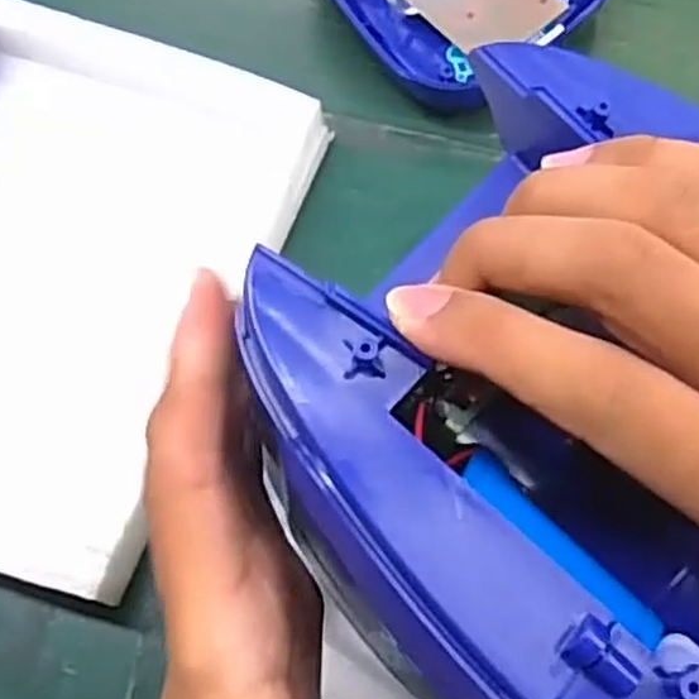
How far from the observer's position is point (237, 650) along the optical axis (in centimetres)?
21.1

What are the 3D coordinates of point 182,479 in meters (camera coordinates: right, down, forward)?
(-0.041, 0.032, 0.216)

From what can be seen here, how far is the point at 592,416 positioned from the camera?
6.98 inches

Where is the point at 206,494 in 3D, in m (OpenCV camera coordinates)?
(-0.035, 0.036, 0.218)

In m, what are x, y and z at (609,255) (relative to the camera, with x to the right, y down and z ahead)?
(0.056, -0.021, 0.180)

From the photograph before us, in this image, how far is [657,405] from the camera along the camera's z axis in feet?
0.57

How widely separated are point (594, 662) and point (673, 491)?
0.04m

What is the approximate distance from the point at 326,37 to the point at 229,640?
474 millimetres

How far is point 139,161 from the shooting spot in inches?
20.07

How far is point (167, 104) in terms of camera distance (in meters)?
0.50

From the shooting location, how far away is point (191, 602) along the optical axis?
0.699 ft

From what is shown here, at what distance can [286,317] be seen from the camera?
209 millimetres

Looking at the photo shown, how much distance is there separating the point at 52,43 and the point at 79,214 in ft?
0.33

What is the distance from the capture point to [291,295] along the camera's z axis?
0.21 m

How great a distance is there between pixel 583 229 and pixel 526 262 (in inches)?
0.59

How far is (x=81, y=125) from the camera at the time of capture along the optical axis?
1.669ft

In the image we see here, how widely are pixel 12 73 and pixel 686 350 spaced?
45.5 centimetres

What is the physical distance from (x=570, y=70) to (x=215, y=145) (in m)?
0.30
